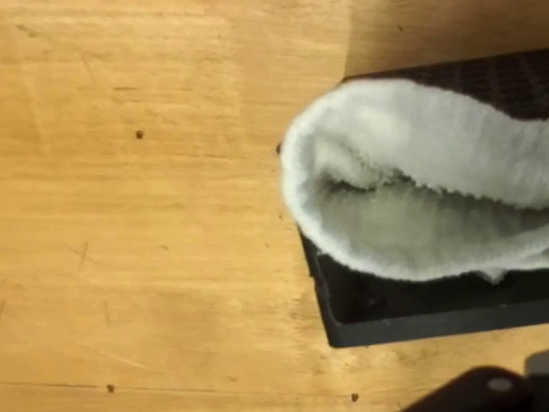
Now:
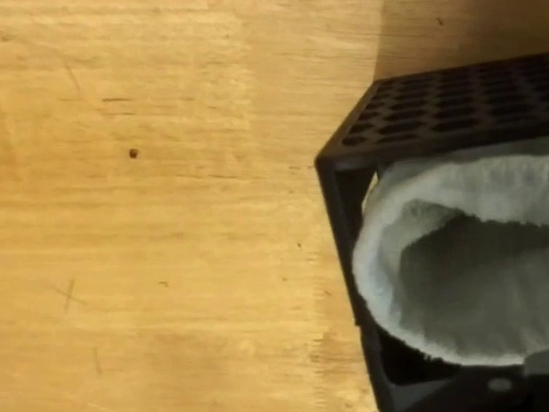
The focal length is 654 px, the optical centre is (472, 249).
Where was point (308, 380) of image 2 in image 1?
[289, 334]
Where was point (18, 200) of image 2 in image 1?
[41, 172]
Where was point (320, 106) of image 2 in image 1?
[298, 98]
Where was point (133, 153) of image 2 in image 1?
[139, 135]
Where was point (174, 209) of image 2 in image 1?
[173, 183]
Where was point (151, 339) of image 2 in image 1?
[153, 295]
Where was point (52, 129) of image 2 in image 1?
[70, 112]
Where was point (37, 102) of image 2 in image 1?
[59, 89]
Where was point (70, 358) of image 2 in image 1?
[84, 309]
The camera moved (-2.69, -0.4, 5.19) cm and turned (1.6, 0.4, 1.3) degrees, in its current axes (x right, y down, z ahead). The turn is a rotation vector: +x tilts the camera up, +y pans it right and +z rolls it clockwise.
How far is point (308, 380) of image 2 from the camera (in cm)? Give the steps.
Match in image 1: (289, 334)
Lens distortion: small
Without the rotation = (289, 334) rotated by (-1.6, -0.4, -1.3) degrees = (285, 357)
Shift in x = 285 - 308 = -23 px
Pixels from centre = 285 - 472 = -187 px
Depth = (focal length * move right - pixels from centre * move ahead) / shift = (654 * (-2.69) - (-187) * 5.19) / (-23) = (-1759.26 - (-970.53)) / (-23) = -788.73 / (-23) = 34.3 cm
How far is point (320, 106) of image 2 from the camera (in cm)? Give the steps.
Match in image 1: (298, 98)
Lens distortion: small
Without the rotation = (298, 98) rotated by (-1.6, -0.4, -1.3) degrees = (291, 121)
Shift in x = 291 - 320 = -29 px
Pixels from centre = 291 - 472 = -181 px
Depth = (focal length * move right - pixels from centre * move ahead) / shift = (654 * (-2.69) - (-181) * 5.19) / (-29) = (-1759.26 - (-939.39)) / (-29) = -819.87 / (-29) = 28.3 cm
